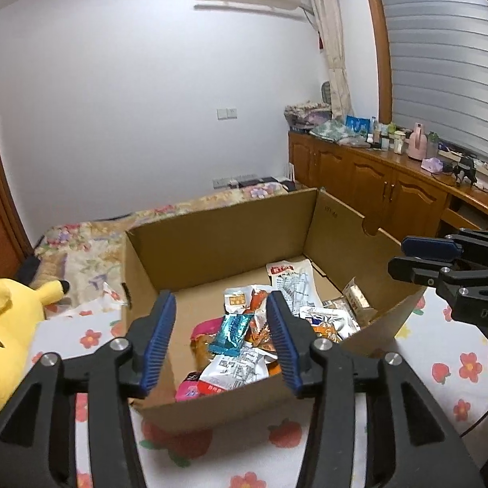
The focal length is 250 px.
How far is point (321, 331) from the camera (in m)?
0.249
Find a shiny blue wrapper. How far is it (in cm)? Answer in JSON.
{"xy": [230, 334], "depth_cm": 24.8}
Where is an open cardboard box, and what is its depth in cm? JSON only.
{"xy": [216, 228], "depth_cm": 35.0}
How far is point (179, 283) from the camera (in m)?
0.370
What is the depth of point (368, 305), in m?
0.281
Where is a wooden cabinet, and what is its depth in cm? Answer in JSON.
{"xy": [376, 179], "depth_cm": 129.6}
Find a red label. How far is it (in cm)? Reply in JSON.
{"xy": [289, 282], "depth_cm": 35.6}
